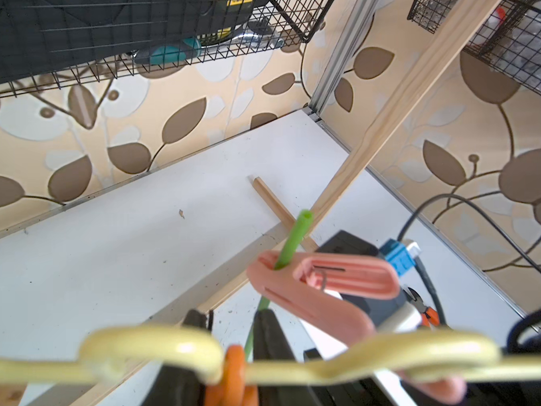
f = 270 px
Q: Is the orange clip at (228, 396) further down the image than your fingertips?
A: Yes
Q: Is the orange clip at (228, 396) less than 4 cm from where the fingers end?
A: Yes
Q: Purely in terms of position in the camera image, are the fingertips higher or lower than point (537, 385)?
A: Higher
